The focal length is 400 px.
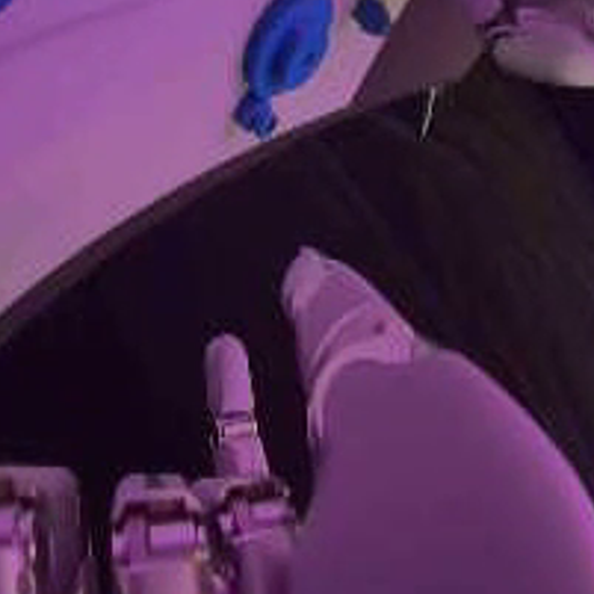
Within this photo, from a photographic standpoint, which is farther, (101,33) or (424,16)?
(424,16)

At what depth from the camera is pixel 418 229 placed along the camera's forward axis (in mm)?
974

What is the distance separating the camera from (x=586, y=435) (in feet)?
3.248

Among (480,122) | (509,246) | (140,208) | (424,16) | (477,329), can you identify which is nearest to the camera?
(140,208)

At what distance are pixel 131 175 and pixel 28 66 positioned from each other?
9.4cm

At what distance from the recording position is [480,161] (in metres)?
1.312

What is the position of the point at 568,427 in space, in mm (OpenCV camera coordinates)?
(789, 261, 962)

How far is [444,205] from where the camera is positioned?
1.082m

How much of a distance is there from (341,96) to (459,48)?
0.953 ft

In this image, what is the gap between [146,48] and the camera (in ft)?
0.525

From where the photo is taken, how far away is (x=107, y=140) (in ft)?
0.582

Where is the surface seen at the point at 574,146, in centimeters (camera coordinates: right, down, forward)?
(158.4, -81.5, 201.9)

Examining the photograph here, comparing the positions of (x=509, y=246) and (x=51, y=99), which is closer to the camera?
(x=51, y=99)

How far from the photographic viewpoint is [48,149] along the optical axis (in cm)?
14.9

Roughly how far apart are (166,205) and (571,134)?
2.534 metres

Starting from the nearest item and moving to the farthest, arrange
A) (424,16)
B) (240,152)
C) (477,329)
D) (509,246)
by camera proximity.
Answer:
(240,152) < (424,16) < (477,329) < (509,246)

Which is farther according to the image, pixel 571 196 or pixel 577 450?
pixel 571 196

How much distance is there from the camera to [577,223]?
1580mm

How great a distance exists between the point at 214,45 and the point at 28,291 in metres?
0.136

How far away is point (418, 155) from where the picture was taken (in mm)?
1127

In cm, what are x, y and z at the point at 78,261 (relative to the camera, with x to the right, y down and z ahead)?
(-12.4, -2.2, 21.5)

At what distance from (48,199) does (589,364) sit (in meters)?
1.498

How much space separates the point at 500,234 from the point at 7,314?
49.98 inches
